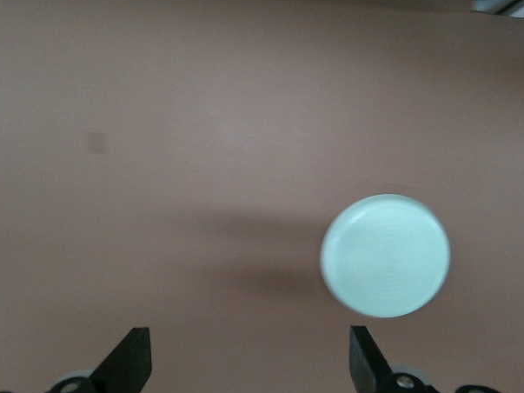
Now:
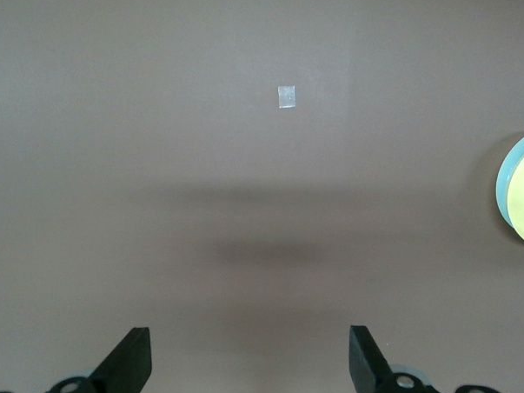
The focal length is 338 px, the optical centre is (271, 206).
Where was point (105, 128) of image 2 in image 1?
out of view
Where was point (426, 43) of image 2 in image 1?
[239, 104]
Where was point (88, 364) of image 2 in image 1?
out of view
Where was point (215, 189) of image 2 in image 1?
[14, 237]
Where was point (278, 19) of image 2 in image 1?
[86, 66]
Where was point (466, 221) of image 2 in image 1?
[287, 293]
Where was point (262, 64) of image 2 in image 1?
[68, 110]
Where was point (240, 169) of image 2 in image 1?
[41, 217]
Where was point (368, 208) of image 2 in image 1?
[179, 270]
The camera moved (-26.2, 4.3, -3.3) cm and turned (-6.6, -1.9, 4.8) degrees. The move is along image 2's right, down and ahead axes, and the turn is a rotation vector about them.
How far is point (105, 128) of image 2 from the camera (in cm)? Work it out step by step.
Match in image 1: out of view, so can't triangulate
Depth by eye ≈ 50.6 cm
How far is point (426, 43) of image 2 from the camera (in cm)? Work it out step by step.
Match in image 1: (239, 104)
Lens distortion: small
With the camera's turn undone = (239, 104) rotated by (6.6, 1.9, -4.8) degrees = (239, 63)
Parallax in x = 239 − 426 = -187 px
Pixels from centre = 239 − 271 = -32 px
Depth = (focal length × move right − pixels from centre × move ahead) / parallax = (338 × (-26.2) − (-32) × (-3.3)) / (-187) = (-8855.6 − 105.6) / (-187) = -8961.2 / (-187) = 47.9 cm
